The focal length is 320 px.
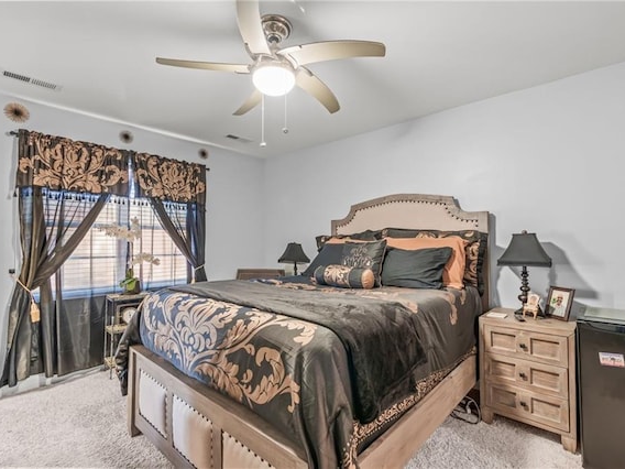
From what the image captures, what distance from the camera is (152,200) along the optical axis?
11.9 ft

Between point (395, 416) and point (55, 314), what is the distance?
3136mm

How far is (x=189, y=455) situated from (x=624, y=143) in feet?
11.1

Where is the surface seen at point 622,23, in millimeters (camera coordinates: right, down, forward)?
(1806, -1231, 1934)

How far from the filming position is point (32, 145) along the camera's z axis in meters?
2.82

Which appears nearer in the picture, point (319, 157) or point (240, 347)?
point (240, 347)

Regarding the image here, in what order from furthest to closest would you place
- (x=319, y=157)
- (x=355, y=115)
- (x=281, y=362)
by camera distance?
(x=319, y=157) > (x=355, y=115) > (x=281, y=362)

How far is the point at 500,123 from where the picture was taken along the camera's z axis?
2862 millimetres

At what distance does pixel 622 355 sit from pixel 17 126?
4741 millimetres

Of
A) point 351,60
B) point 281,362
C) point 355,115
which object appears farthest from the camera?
point 355,115

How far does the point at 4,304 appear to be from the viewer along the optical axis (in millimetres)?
2740

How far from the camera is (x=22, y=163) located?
9.09 feet

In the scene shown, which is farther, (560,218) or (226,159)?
(226,159)

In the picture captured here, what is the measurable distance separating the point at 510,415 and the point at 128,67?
3.67 meters

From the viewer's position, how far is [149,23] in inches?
72.9

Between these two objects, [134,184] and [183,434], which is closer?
[183,434]

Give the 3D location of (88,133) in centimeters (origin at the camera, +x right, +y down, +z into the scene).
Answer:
(-228, -102, 320)

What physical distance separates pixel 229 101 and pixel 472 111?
224 centimetres

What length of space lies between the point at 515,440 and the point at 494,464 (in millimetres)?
361

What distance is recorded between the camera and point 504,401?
2.29 meters

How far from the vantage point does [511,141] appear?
2.81m

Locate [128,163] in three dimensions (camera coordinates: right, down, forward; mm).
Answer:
(-2015, -776, 3445)

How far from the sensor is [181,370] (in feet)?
5.64
